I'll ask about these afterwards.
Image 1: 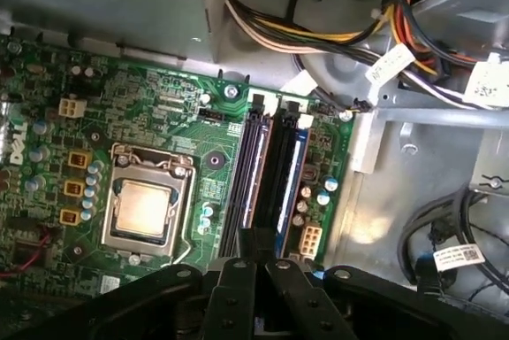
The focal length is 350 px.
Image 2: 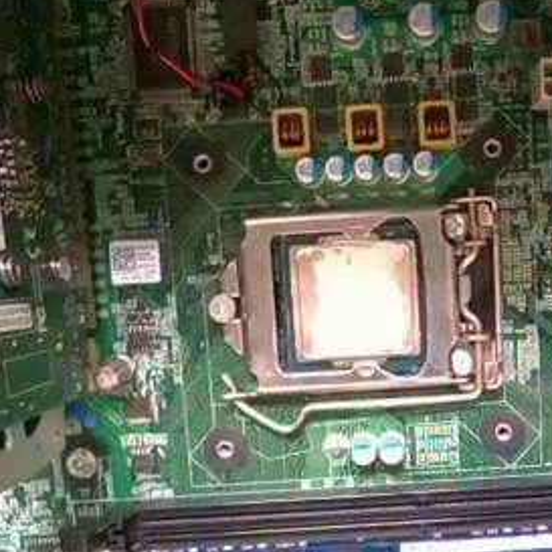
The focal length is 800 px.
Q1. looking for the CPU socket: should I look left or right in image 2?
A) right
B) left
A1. A

